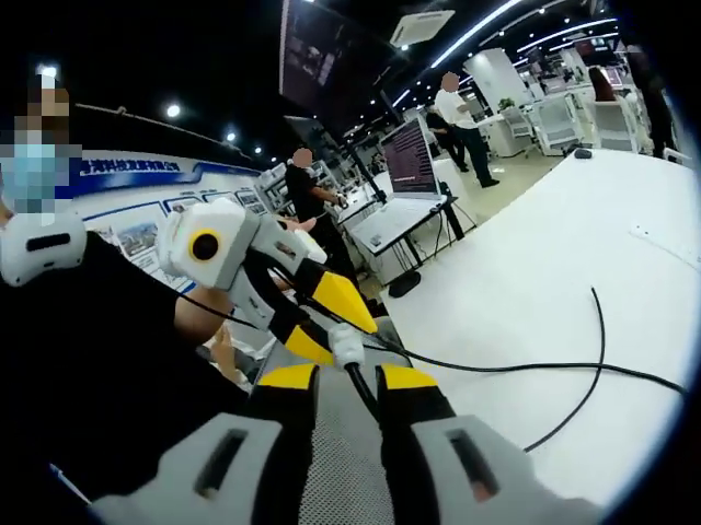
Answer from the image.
1. Estimate depth: point column 326, row 455. Report lengths in cm. Leave out the unit.
18.6
2. Tell me how far into the scene point column 426, row 161 sits, measured from the camera. Report lengths in cm. Leave out the unit.
56.1
3. How far is point column 501, row 372 from me, looking through this camera? Report lengths in cm. Leave out the unit.
26.8
